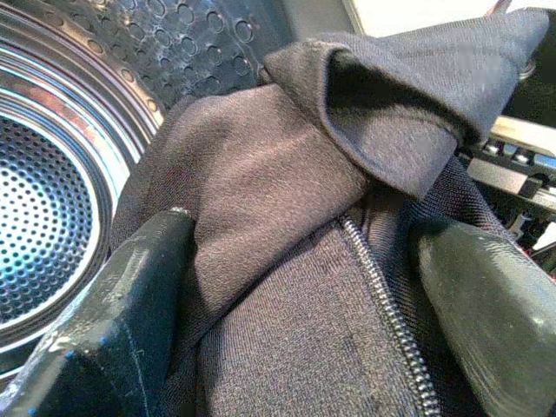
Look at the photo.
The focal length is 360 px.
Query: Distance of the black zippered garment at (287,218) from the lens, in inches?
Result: 3.2
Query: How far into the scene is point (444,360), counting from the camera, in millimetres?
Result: 78
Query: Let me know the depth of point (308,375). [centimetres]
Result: 7.3
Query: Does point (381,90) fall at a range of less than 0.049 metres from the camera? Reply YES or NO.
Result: NO
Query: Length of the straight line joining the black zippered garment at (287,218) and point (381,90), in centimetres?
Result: 3.6
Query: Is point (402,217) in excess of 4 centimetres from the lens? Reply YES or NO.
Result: YES
